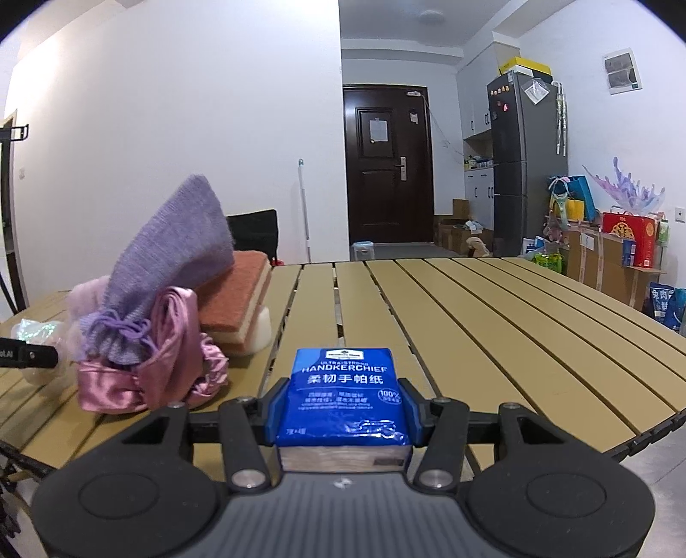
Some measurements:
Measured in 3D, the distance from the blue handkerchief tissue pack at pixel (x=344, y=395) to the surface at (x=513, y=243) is two hundred seventy-nine centimetres.
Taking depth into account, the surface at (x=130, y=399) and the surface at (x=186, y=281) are nine centimetres apart.
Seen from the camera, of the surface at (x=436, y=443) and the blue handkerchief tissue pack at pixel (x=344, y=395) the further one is the blue handkerchief tissue pack at pixel (x=344, y=395).
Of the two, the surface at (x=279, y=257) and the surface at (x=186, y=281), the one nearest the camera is the surface at (x=186, y=281).
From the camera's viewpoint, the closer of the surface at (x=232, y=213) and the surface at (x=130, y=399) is the surface at (x=130, y=399).
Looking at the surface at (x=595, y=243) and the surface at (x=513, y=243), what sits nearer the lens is the surface at (x=595, y=243).
